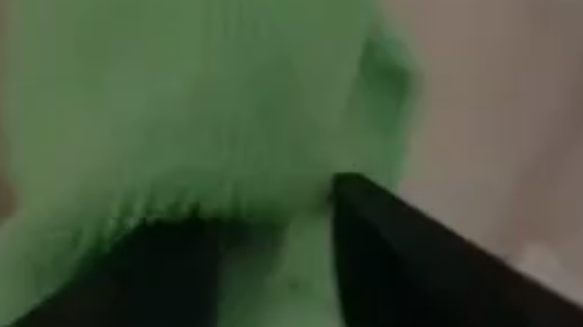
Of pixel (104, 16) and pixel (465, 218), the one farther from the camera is pixel (465, 218).
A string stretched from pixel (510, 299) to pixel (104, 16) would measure 3.1 in.
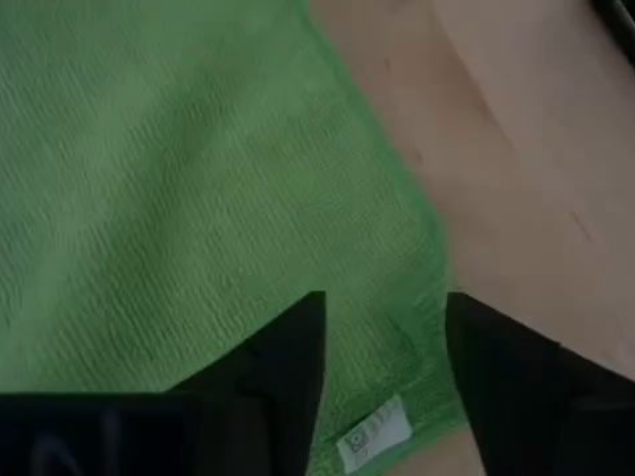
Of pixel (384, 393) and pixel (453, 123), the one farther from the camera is pixel (453, 123).
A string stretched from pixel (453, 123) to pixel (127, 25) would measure 5.0 in.
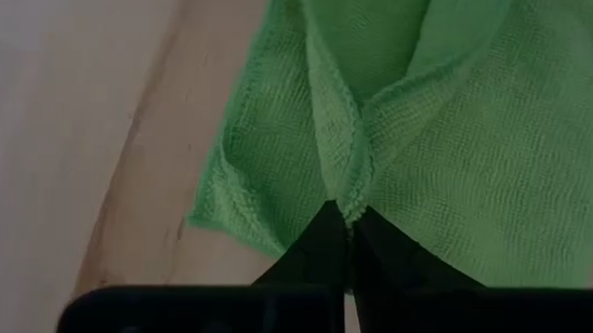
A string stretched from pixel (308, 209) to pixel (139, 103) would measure 3.2 in.
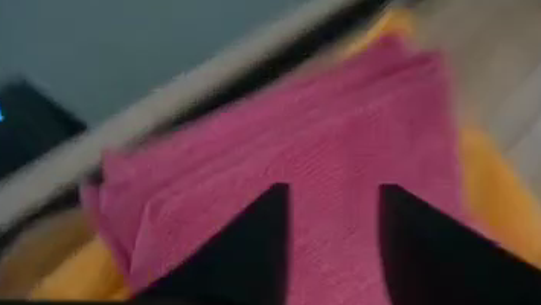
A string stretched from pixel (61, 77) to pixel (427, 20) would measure 37.5 in.
